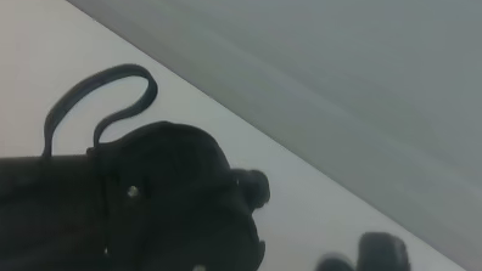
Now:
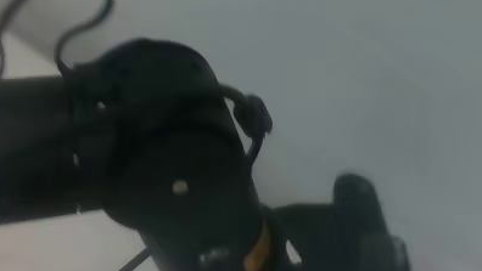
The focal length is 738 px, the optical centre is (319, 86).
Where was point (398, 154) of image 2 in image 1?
[395, 72]
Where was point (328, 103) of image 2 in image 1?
[318, 18]
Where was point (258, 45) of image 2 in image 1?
out of view
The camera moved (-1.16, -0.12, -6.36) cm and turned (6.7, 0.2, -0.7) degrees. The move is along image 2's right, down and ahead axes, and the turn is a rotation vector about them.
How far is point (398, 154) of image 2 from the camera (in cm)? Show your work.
In image 1: (395, 72)
Lens distortion: small
Without the rotation = (395, 72) rotated by (-6.7, -0.2, 0.7) degrees = (392, 159)
Shift in x = 392 - 398 = -6 px, too small to triangulate
Estimated depth ~ 75.5 cm
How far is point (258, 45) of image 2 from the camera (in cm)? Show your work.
In image 1: out of view, so can't triangulate
Estimated depth ~ 79.2 cm
